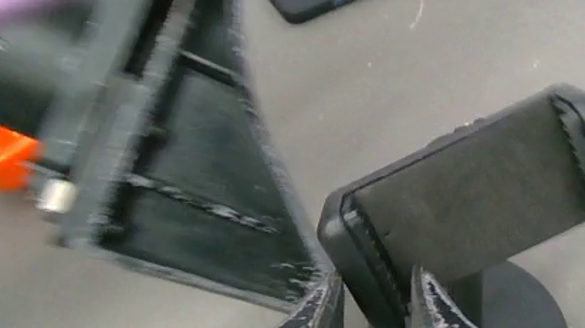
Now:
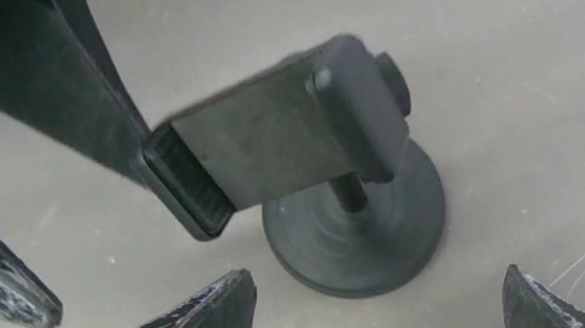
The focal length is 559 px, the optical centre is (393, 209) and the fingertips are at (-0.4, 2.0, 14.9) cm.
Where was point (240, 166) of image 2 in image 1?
[429, 240]
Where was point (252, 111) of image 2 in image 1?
[461, 168]
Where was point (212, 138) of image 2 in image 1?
[403, 207]
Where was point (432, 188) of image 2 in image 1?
[537, 295]
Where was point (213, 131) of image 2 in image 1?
[408, 198]
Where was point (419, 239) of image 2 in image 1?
out of view
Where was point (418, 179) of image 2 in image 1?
[520, 291]
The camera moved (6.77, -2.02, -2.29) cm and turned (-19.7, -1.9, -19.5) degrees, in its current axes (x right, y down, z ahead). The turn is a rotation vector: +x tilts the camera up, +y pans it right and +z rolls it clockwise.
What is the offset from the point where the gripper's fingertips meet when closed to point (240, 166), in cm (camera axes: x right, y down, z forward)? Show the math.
Same point in image 1: (429, 240)
Lens distortion: small
Without the rotation = (429, 240) rotated by (19.7, 1.9, 19.5) degrees = (470, 61)
Shift in x = 470 - 240 = 230 px
Pixels from centre = 470 - 393 = 77 px
Depth = (focal length × move right - pixels from centre × move ahead) / shift = (559 × 6.77 - 77 × (-2.29)) / 230 = (3784.43 - (-176.33)) / 230 = 3960.76 / 230 = 17.2 cm
Right of the camera = (x - centre x) × depth / focal length = (240 - 393) × 17.2 / 559 = -4.7 cm
Down from the camera = (y - centre y) × depth / focal length = (166 - 209) × 17.2 / 559 = -1.3 cm
From the fingertips = (right, down, depth) - fingertips = (-4.7, -1.3, 17.2) - (-0.4, 2.0, 14.9) = (-4.3, -3.3, 2.3) cm
Would closing now pinch that exact spot? no
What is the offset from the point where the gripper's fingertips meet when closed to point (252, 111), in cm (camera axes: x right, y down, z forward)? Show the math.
Same point in image 1: (461, 168)
Lens distortion: small
Without the rotation = (461, 168) rotated by (19.7, 1.9, 19.5) degrees = (531, -3)
Shift in x = 531 - 252 = 279 px
Pixels from centre = 531 - 393 = 138 px
Depth = (focal length × move right - pixels from centre × move ahead) / shift = (559 × 6.77 - 138 × (-2.29)) / 279 = (3784.43 - (-316.02)) / 279 = 4100.45 / 279 = 14.7 cm
Right of the camera = (x - centre x) × depth / focal length = (252 - 393) × 14.7 / 559 = -3.7 cm
Down from the camera = (y - centre y) × depth / focal length = (111 - 209) × 14.7 / 559 = -2.6 cm
From the fingertips = (right, down, depth) - fingertips = (-3.7, -2.6, 14.7) - (-0.4, 2.0, 14.9) = (-3.3, -4.6, -0.2) cm
Would closing now pinch that exact spot? no
